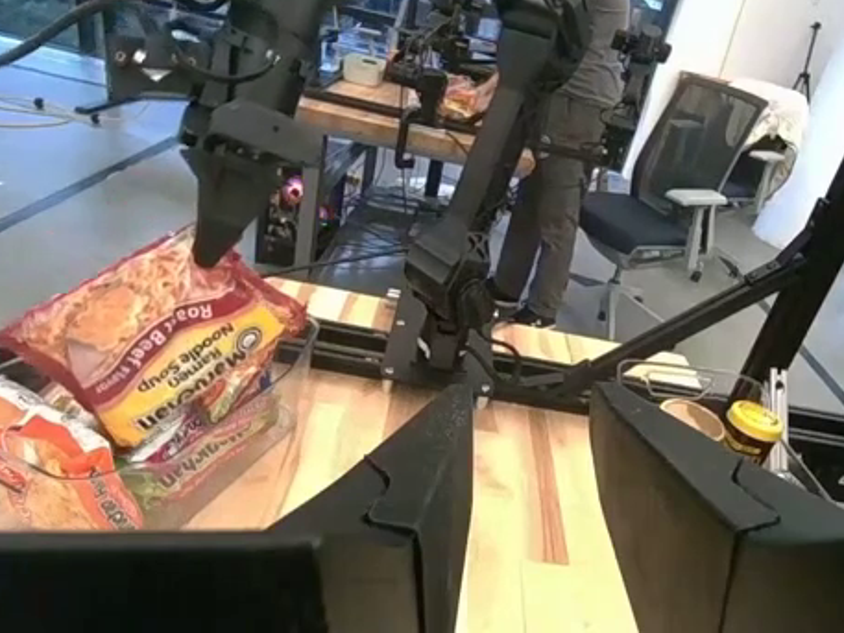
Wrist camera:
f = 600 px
Left or right: which way must the jaws travel to line up with the ramen packet at column 21, row 436? Use a full sentence.
=> Relative to my fingers, the ramen packet at column 21, row 436 is on my left.
Compute the distance along the gripper's forward axis from the finger tips to the ramen packet at column 21, row 436. Measure in cm. Use a full sentence.
=> The ramen packet at column 21, row 436 lies ahead of the gripper tips, along the gripper axis, by 20.9 centimeters.
